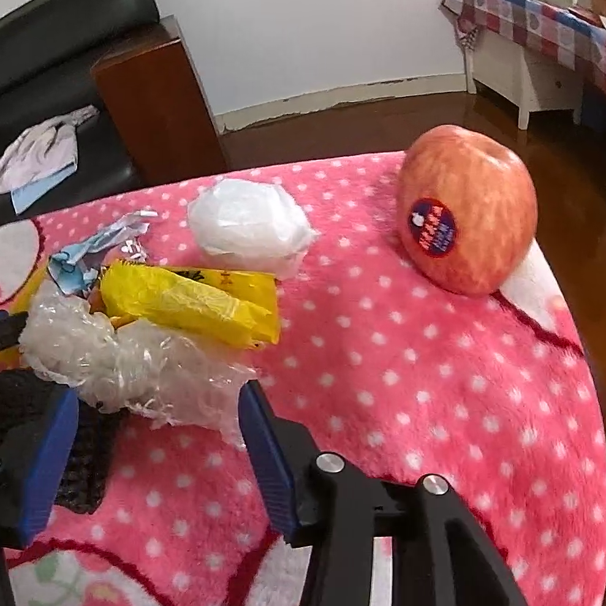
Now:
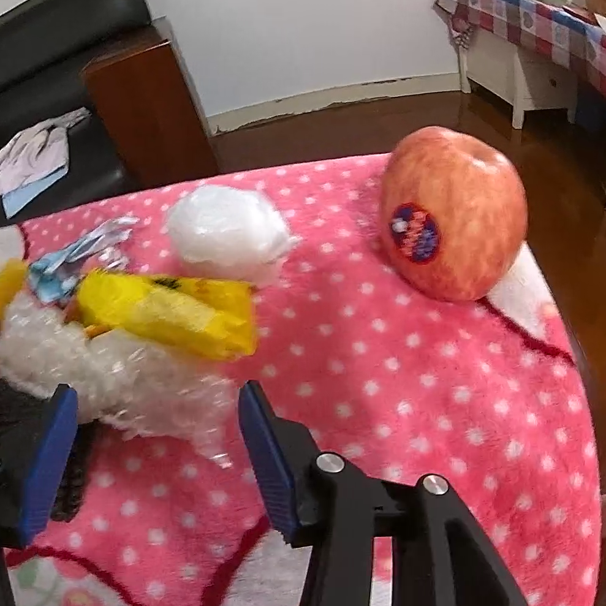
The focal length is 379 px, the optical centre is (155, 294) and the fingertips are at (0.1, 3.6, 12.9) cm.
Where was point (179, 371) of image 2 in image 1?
[206, 360]
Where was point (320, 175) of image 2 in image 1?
[336, 171]
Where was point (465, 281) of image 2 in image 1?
[481, 274]
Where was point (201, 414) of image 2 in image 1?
[227, 403]
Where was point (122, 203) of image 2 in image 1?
[139, 198]
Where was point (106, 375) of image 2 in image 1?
[133, 364]
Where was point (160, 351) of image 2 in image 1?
[187, 340]
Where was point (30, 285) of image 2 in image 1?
[52, 276]
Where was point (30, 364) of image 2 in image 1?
[58, 353]
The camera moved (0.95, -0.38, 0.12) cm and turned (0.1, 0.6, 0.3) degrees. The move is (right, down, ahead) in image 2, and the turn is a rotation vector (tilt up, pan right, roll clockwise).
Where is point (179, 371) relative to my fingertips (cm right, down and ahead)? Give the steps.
Same point in image 1: (206, 360)
Lens distortion: too large to triangulate
Depth ≈ 14.2 cm
Right of the camera = (x − centre x) × depth ÷ focal length = (179 − 155) × 14.2 ÷ 379 = 0.9 cm
Down from the camera = (y − centre y) × depth ÷ focal length = (371 − 294) × 14.2 ÷ 379 = 2.9 cm
Offset = (right, down, depth) − fingertips = (0.9, 2.9, 14.2) − (0.1, 3.6, 12.9) = (0.8, -0.7, 1.3) cm
Would closing now pinch that exact spot? maybe
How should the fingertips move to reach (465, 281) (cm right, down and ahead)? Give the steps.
Same point in image 1: (481, 274)
Lens distortion: too large to triangulate
Depth ≈ 12.0 cm
Right of the camera ≈ 13.1 cm
Down from the camera ≈ -0.5 cm
Offset = (right, down, depth) − fingertips = (13.1, -0.5, 12.0) − (0.1, 3.6, 12.9) = (13.0, -4.1, -0.9) cm
Would closing now pinch that exact spot? no
